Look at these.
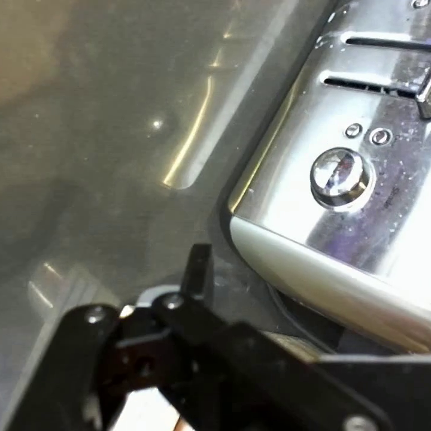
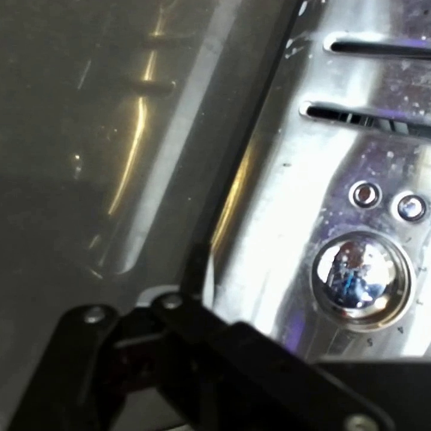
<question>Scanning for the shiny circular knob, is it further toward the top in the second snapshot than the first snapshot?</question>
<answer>no</answer>
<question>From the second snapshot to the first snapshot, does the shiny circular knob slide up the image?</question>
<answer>yes</answer>
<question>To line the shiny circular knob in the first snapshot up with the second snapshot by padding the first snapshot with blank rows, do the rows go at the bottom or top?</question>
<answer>top</answer>
